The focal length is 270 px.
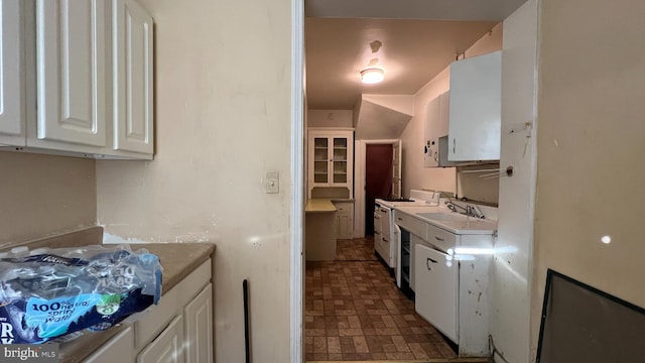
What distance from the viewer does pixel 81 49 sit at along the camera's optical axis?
951 mm

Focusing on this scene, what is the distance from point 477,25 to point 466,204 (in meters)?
1.62

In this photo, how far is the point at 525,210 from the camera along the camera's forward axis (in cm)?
156

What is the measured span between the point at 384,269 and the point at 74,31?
3714mm

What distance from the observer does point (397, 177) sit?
5.03 metres

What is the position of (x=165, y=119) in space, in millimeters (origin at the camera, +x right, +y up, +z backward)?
(-822, 325, -1433)

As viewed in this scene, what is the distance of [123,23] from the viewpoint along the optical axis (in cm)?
116

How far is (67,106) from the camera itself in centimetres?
90

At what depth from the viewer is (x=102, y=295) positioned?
666 mm

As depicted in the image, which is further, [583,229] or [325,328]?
[325,328]

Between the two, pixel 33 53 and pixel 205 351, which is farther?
pixel 205 351

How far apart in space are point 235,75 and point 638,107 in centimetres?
170

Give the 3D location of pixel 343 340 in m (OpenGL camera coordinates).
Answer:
(0.16, -1.23, -2.12)

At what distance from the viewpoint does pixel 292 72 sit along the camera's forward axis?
56.6 inches

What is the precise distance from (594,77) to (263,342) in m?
1.99

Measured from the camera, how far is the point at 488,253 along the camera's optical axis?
1.91 meters

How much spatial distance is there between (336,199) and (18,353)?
491 cm

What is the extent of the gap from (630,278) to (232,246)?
169 cm

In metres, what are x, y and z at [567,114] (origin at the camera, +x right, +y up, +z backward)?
(1.16, 0.32, -1.29)

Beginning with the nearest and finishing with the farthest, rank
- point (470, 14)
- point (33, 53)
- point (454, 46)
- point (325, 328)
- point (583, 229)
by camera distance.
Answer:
point (33, 53) < point (583, 229) < point (470, 14) < point (325, 328) < point (454, 46)

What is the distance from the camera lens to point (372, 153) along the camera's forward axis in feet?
21.1

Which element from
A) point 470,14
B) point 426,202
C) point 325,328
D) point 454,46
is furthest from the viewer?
point 426,202

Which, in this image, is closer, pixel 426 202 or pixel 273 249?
pixel 273 249
